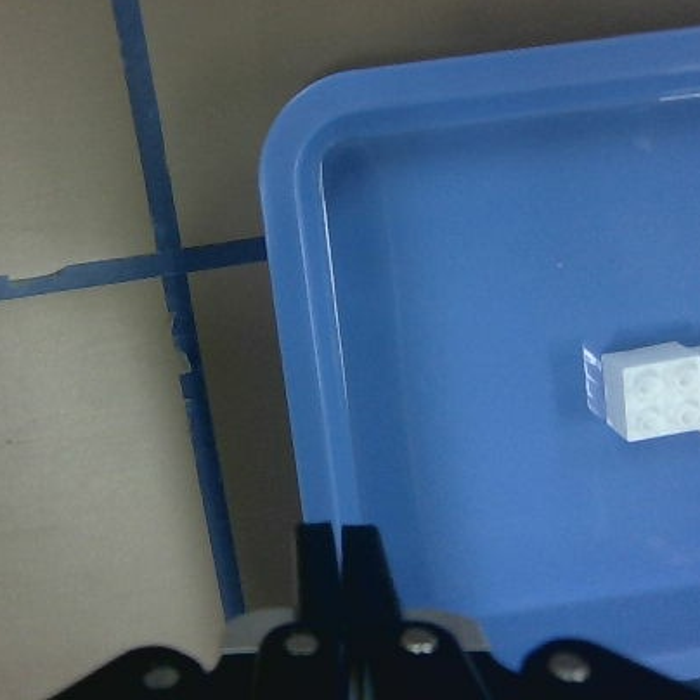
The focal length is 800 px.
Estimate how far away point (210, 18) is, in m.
0.299
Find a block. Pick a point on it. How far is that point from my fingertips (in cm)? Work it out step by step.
Where the fingertips would meet: at (335, 575), depth ~ 16.0 cm
Block: at (652, 383), depth ~ 31.6 cm
Forward = object depth - fingertip depth = 31.6 - 16.0 = 15.6 cm
Right of the fingertips ~ 13.7 cm
Down from the fingertips ~ -2.0 cm
Straight-line distance = sqrt(forward**2 + right**2 + down**2) = sqrt(15.6**2 + 13.7**2 + (-2.0)**2) = 20.9 cm
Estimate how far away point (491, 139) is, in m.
0.312
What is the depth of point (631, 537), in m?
0.354
